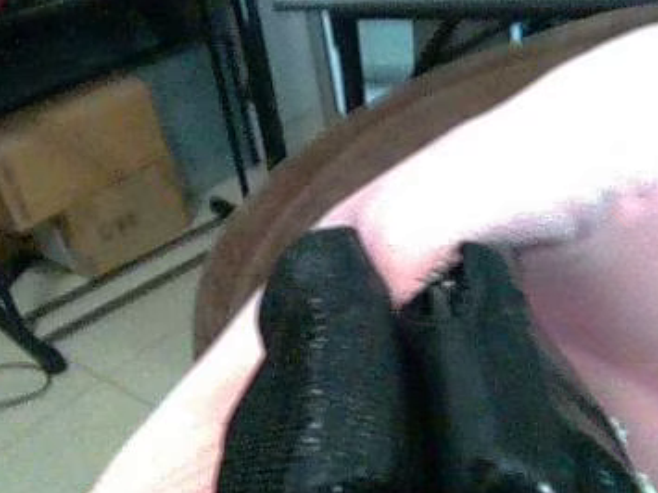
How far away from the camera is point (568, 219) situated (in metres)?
0.097

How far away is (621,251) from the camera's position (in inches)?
4.09

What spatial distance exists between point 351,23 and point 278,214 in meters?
0.423

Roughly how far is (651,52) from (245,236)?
0.516 meters

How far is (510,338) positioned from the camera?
0.069m

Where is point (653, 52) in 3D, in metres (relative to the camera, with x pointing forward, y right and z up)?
(0.149, 0.065, 0.039)

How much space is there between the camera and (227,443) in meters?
0.067

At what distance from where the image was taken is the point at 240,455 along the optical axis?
6.5 cm

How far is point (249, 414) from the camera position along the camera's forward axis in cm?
6.7

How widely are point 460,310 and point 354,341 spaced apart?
0.040 ft

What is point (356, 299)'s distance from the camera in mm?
75

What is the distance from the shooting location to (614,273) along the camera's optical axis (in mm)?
104

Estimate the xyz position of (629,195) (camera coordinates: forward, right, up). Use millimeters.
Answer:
(107, 43, 7)

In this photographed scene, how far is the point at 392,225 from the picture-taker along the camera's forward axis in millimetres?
91

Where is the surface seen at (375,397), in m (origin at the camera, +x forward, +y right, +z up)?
(0.064, 0.004, -0.013)
